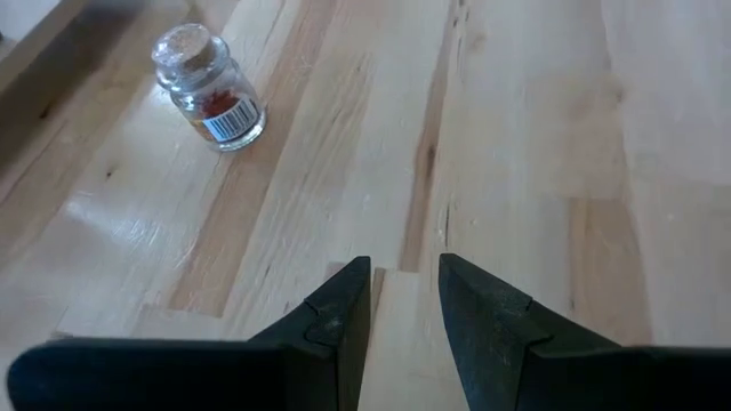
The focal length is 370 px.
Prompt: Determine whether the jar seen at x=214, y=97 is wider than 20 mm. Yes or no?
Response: yes

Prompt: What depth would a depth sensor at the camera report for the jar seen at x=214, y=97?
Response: approx. 193 mm

